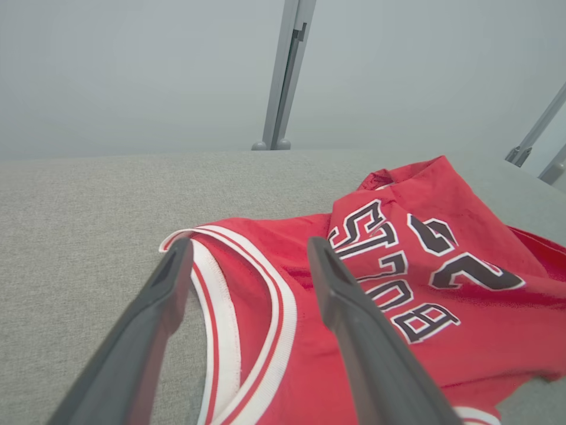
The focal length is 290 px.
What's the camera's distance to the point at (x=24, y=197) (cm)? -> Roughly 26.9 cm
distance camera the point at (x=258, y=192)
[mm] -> Roughly 339 mm
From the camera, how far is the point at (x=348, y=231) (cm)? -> Roughly 24.8 cm
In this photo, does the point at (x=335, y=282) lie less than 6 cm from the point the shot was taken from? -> No
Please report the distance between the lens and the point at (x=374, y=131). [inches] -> Roughly 34.2 in
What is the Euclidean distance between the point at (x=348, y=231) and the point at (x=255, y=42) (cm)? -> Roughly 50.2 cm
